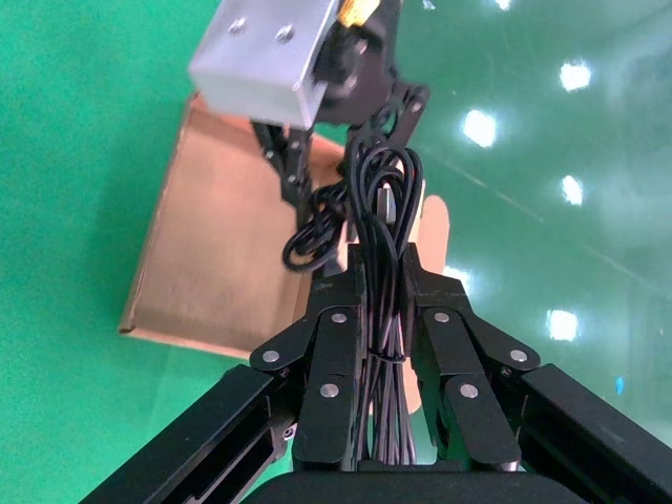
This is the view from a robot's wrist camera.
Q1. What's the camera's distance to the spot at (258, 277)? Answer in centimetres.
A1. 48.0 centimetres

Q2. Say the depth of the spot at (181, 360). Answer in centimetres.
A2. 43.3 centimetres

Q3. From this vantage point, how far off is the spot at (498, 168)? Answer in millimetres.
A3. 731 millimetres

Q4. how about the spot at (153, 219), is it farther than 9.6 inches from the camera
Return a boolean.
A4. True

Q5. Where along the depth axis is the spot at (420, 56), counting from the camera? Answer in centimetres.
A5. 66.0 centimetres

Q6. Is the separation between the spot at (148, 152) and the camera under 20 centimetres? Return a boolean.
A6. False

